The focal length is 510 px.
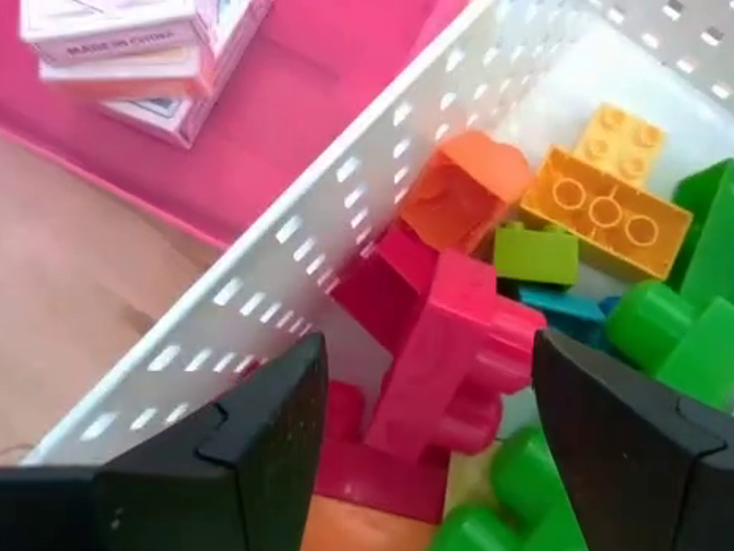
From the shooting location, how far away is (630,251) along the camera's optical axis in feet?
0.65

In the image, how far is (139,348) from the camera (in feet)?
0.35

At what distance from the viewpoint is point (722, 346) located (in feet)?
0.51

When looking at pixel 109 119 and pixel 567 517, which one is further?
pixel 109 119

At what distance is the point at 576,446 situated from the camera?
0.09 m

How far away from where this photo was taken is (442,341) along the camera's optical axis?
0.14 metres

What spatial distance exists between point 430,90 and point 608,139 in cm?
12.2

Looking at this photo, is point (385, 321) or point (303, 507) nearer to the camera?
point (303, 507)

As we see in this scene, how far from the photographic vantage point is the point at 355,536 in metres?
0.19

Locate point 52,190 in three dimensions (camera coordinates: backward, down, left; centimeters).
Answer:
(-25.0, -4.0, 14.9)

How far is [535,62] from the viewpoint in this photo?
0.684ft

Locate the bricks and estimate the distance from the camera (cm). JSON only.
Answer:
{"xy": [600, 198], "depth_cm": 20.3}

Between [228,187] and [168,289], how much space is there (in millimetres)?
54

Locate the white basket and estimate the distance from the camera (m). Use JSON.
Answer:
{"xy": [284, 292], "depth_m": 0.152}

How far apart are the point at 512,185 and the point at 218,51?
0.487 feet

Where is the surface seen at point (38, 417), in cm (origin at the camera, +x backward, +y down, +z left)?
(-22.9, 6.2, 14.2)

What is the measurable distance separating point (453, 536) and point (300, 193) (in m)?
0.13

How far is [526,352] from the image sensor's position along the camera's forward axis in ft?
0.49

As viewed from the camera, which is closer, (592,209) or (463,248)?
(463,248)
